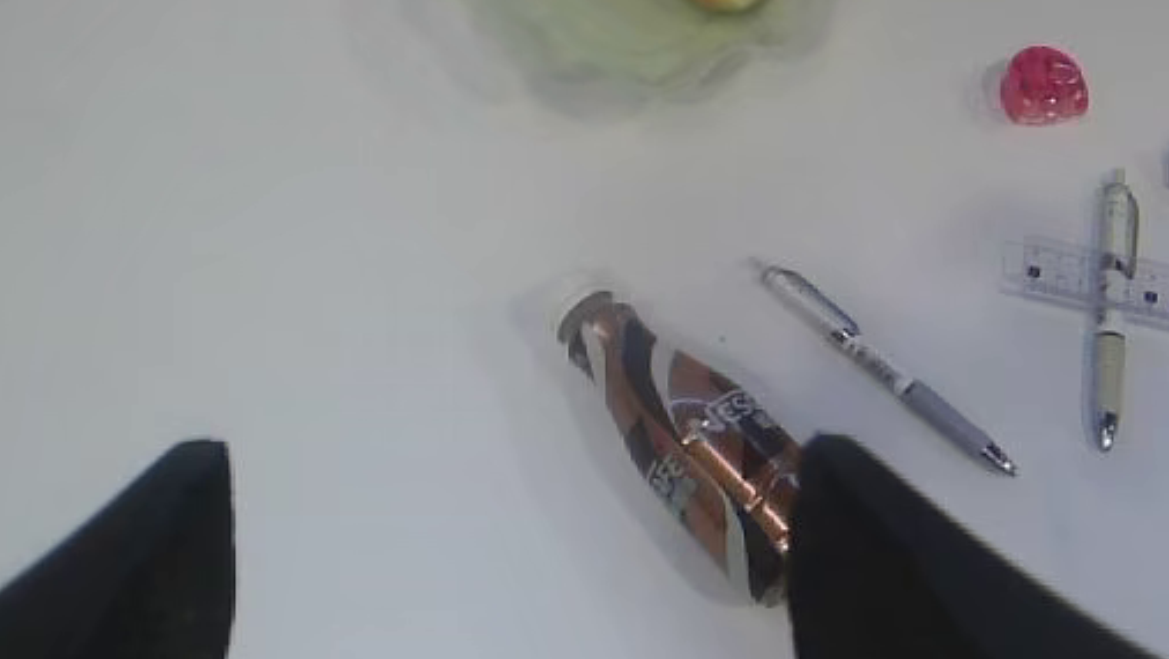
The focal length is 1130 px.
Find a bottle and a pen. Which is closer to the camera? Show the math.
Bottle: at (701, 440), depth ~ 46.0 cm
Pen: at (782, 280), depth ~ 54.4 cm
Compare the depths: 46.0 < 54.4
Closer to the camera: bottle
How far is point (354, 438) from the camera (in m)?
0.54
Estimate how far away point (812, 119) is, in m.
0.60
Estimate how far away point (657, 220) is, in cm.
57.8
